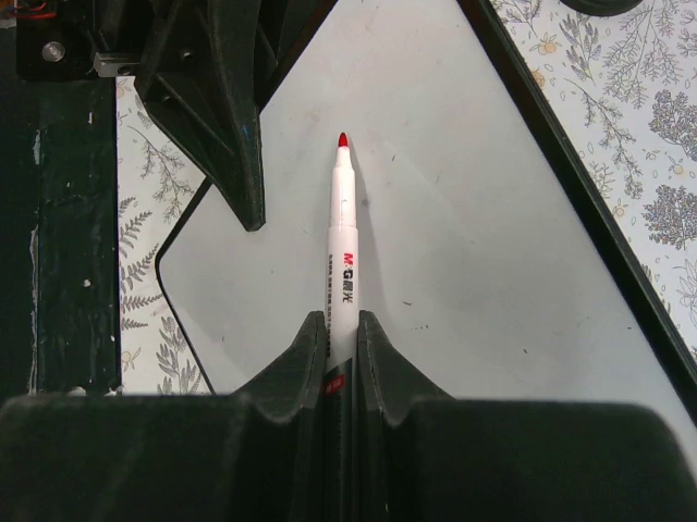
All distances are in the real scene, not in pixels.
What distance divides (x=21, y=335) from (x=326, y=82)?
1.140 feet

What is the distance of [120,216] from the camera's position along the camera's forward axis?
14.35 inches

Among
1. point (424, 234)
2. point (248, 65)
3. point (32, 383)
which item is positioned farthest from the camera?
point (32, 383)

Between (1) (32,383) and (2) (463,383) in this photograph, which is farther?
(1) (32,383)

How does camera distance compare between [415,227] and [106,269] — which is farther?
[106,269]

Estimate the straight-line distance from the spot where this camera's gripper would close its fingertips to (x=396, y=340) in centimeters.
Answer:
3.1

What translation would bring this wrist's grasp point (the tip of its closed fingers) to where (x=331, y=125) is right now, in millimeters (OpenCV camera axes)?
(-5, -71, 8)

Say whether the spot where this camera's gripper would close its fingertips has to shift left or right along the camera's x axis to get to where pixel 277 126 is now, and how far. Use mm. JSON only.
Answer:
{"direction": "left", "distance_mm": 29}

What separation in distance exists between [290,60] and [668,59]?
0.428 meters

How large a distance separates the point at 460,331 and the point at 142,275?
0.299 metres

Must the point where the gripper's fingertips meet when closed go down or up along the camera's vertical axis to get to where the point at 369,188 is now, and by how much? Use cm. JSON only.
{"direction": "up", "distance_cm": 4.7}

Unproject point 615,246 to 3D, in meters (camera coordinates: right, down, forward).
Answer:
(0.066, -0.005, 0.105)

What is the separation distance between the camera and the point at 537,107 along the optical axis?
0.107 meters

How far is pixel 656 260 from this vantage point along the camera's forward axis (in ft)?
1.231

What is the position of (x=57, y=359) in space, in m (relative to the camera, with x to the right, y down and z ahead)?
(-0.239, 0.077, 0.346)

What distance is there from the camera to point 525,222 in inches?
4.70

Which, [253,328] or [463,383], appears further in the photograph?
[253,328]

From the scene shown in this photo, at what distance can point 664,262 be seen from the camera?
37.5 cm

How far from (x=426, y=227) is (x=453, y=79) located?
4.6cm

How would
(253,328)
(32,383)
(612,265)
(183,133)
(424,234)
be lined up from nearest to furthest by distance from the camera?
1. (612,265)
2. (424,234)
3. (183,133)
4. (253,328)
5. (32,383)

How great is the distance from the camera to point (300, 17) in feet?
0.553

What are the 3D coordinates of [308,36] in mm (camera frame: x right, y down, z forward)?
(-14, -83, 153)

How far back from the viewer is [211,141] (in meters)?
0.199

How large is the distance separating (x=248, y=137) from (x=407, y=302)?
98 millimetres

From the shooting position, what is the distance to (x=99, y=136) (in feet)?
1.239

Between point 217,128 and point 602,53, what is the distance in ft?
1.303

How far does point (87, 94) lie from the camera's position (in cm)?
38.3
